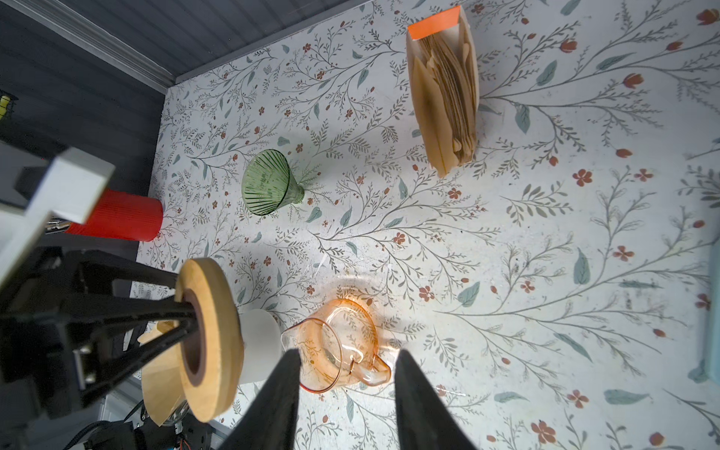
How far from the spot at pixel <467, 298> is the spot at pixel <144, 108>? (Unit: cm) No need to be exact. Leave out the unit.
91

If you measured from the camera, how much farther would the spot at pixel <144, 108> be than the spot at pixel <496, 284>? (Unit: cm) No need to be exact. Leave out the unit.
37

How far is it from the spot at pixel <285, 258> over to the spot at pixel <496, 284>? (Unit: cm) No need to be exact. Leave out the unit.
32

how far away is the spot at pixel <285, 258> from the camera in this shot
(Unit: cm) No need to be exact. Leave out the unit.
44

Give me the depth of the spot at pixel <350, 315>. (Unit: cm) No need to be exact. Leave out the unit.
37

